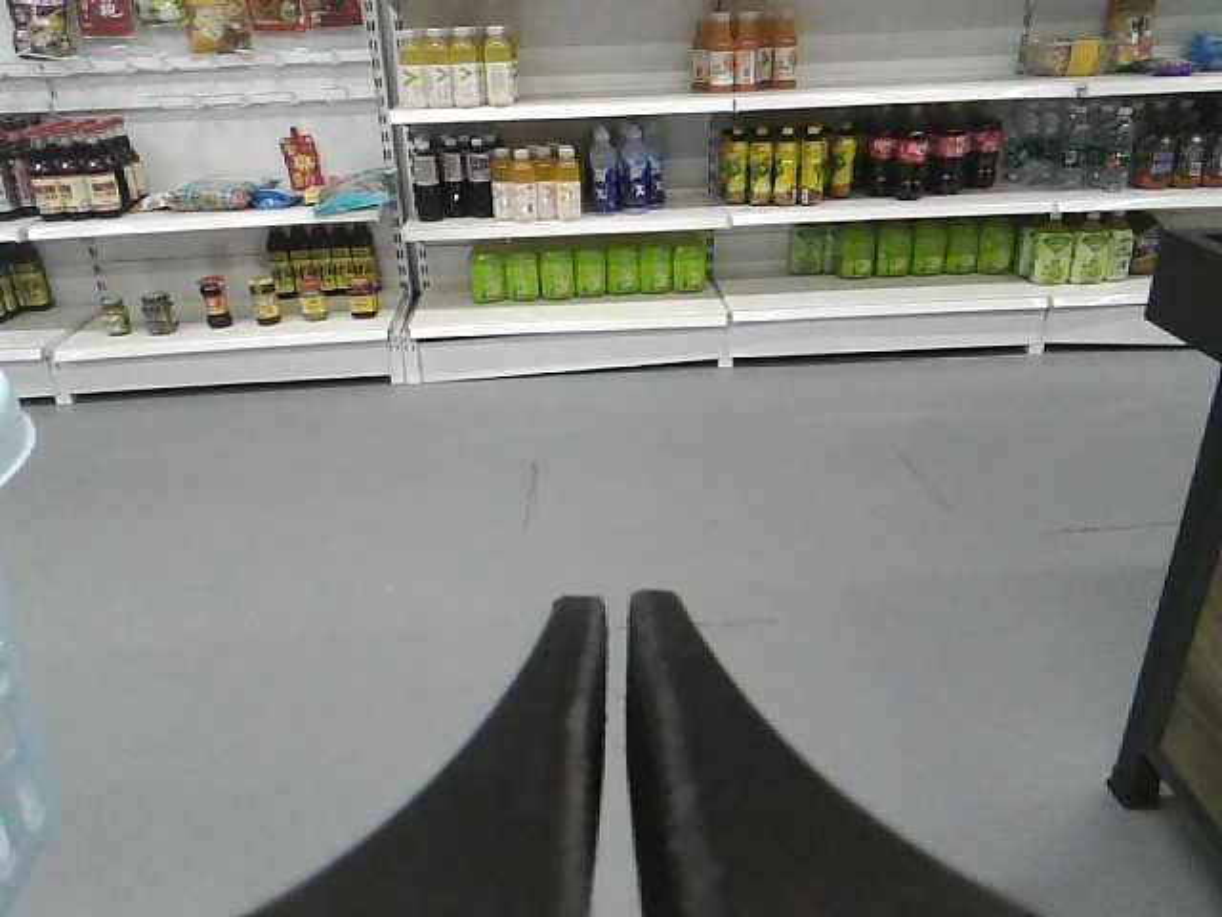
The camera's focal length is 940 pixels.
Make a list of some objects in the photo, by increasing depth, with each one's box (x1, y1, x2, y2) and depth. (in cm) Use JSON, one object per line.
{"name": "yellow bottle", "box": [449, 27, 485, 107], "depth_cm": 239.3}
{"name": "yellow bottle", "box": [483, 25, 517, 107], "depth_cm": 239.4}
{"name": "yellow bottle", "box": [399, 29, 428, 107], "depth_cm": 239.7}
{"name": "yellow bottle", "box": [424, 29, 454, 109], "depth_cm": 242.9}
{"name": "white shelf", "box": [390, 94, 733, 124], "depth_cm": 247.0}
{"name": "white shelf", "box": [27, 206, 380, 241], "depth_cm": 248.8}
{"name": "orange juice bottle", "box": [708, 11, 735, 92], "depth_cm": 251.1}
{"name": "yellow bottle", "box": [556, 145, 582, 222], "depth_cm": 254.5}
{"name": "yellow bottle", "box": [512, 147, 538, 224], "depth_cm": 254.7}
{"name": "dark soda bottle", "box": [895, 130, 930, 201], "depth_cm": 259.6}
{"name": "small glass jar", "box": [141, 290, 178, 336], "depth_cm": 261.0}
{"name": "small glass jar", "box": [199, 275, 233, 329], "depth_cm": 261.1}
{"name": "small glass jar", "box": [248, 277, 281, 327], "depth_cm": 262.5}
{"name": "small glass jar", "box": [101, 296, 132, 336], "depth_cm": 262.6}
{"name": "small glass jar", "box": [298, 277, 328, 321], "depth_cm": 266.4}
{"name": "small glass jar", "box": [348, 277, 380, 319], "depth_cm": 268.2}
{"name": "white shelf", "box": [409, 287, 727, 340], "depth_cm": 268.7}
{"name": "green bottle", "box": [911, 220, 947, 277], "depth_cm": 281.7}

